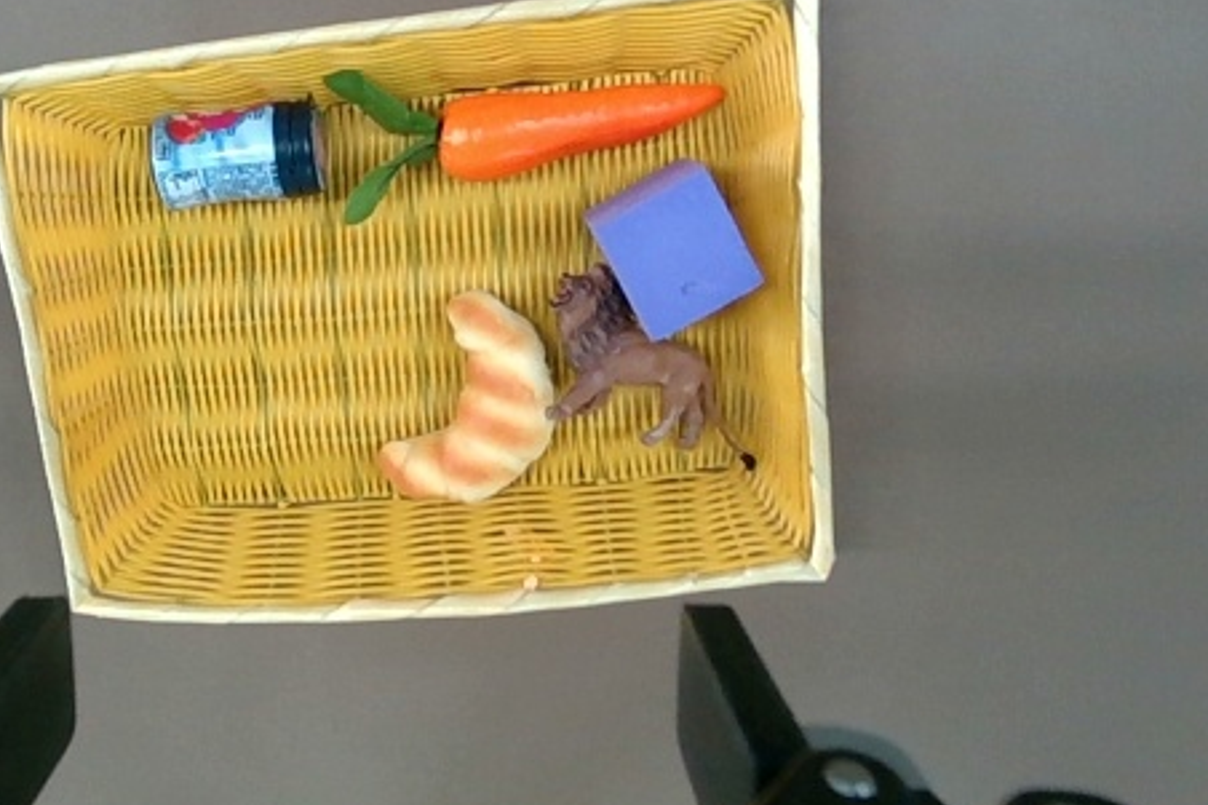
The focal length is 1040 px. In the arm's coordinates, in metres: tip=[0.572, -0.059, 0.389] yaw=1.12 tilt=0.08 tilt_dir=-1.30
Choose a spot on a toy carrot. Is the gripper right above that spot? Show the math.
Toy carrot: at (570, 127)
Going straight down, the gripper lands at: (474, 237)
Error right in the picture ≈ 0.048 m
Error up in the picture ≈ 0.059 m
Picture right, in the arm's axes = (cos(yaw), sin(yaw)) = (cos(1.12), sin(1.12)) = (0.436, 0.900)
Picture up, in the arm's axes = (-sin(yaw), cos(yaw)) = (-0.900, 0.436)
Move = error right · picture right + error up · picture up = 0.048 · (0.436, 0.900) + 0.059 · (-0.900, 0.436) = (-0.032, 0.069) m
Goal = tip + move = (0.572, -0.059) + (-0.032, 0.069) = (0.540, 0.010) m
Distance to move = √((-0.032)² + 0.069²) = 0.076 m
Lined up (within 0.02 m)? 0.076 ≥ 0.02, so no
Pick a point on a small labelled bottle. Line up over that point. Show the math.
Small labelled bottle: at (231, 156)
Going straight down, the gripper lands at: (474, 237)
Error right in the picture ≈ -0.114 m
Error up in the picture ≈ 0.048 m
Picture right, in the arm's axes = (cos(yaw), sin(yaw)) = (cos(1.12), sin(1.12)) = (0.436, 0.900)
Picture up, in the arm's axes = (-sin(yaw), cos(yaw)) = (-0.900, 0.436)
Move = error right · picture right + error up · picture up = -0.114 · (0.436, 0.900) + 0.048 · (-0.900, 0.436) = (-0.093, -0.082) m
Goal = tip + move = (0.572, -0.059) + (-0.093, -0.082) = (0.479, -0.141) m
Distance to move = √((-0.093)² + (-0.082)²) = 0.124 m
Already lined up (within 0.02 m)? 0.124 ≥ 0.02, so no
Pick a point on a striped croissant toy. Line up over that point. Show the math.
Striped croissant toy: at (479, 407)
Going straight down, the gripper lands at: (474, 237)
Error right in the picture ≈ 0.003 m
Error up in the picture ≈ -0.084 m
Picture right, in the arm's axes = (cos(yaw), sin(yaw)) = (cos(1.12), sin(1.12)) = (0.436, 0.900)
Picture up, in the arm's axes = (-sin(yaw), cos(yaw)) = (-0.900, 0.436)
Move = error right · picture right + error up · picture up = 0.003 · (0.436, 0.900) + (-0.084) · (-0.900, 0.436) = (0.077, -0.034) m
Goal = tip + move = (0.572, -0.059) + (0.077, -0.034) = (0.649, -0.093) m
Distance to move = √(0.077² + (-0.034)²) = 0.084 m
Already lined up (within 0.02 m)? 0.084 ≥ 0.02, so no
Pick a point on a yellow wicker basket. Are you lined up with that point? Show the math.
Yellow wicker basket: at (129, 407)
Going straight down, the gripper lands at: (474, 237)
Error right in the picture ≈ -0.191 m
Error up in the picture ≈ -0.094 m
Picture right, in the arm's axes = (cos(yaw), sin(yaw)) = (cos(1.12), sin(1.12)) = (0.436, 0.900)
Picture up, in the arm's axes = (-sin(yaw), cos(yaw)) = (-0.900, 0.436)
Move = error right · picture right + error up · picture up = -0.191 · (0.436, 0.900) + (-0.094) · (-0.900, 0.436) = (0.001, -0.213) m
Goal = tip + move = (0.572, -0.059) + (0.001, -0.213) = (0.573, -0.272) m
Distance to move = √(0.001² + (-0.213)²) = 0.213 m
Lined up (within 0.02 m)? 0.213 ≥ 0.02, so no
